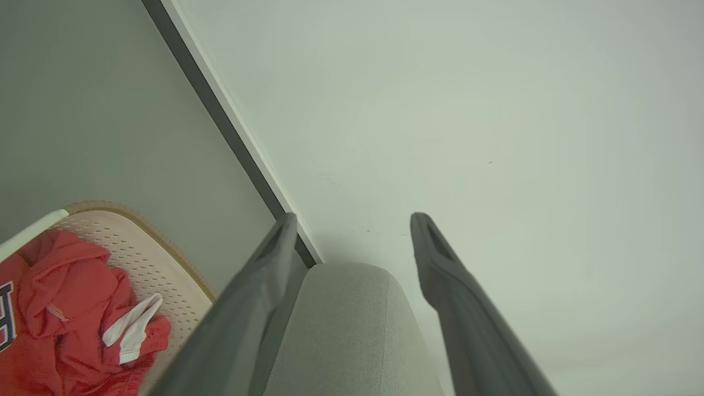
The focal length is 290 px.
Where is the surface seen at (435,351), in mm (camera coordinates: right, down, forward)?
(315, 577, 1032)

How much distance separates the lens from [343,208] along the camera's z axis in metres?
0.78

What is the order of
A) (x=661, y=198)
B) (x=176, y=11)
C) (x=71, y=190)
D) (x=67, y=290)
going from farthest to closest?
(x=661, y=198), (x=176, y=11), (x=71, y=190), (x=67, y=290)

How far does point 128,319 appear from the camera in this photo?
0.37m

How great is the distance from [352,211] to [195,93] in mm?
476

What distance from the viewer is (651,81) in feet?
1.69

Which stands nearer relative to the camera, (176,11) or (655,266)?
(176,11)

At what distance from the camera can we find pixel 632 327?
88.5cm

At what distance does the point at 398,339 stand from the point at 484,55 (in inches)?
24.62

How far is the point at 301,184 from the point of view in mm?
745

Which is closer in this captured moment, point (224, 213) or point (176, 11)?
point (176, 11)

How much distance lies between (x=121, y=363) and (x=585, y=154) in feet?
3.01

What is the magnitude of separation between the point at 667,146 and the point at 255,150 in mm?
915

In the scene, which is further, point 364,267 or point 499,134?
point 364,267

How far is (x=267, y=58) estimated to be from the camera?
0.58 m

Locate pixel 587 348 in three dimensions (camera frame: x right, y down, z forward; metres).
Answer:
(0.887, 0.566, 1.000)

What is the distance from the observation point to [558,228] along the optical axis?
0.73m

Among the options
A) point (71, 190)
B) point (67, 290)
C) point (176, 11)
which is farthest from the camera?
point (176, 11)

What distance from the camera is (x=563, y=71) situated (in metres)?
0.54

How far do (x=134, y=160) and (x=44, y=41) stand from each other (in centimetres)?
20.6

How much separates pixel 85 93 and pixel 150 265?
31.0 centimetres

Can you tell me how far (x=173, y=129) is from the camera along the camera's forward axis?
597mm

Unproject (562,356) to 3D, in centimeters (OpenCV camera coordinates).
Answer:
(83.1, 62.5, 105.7)
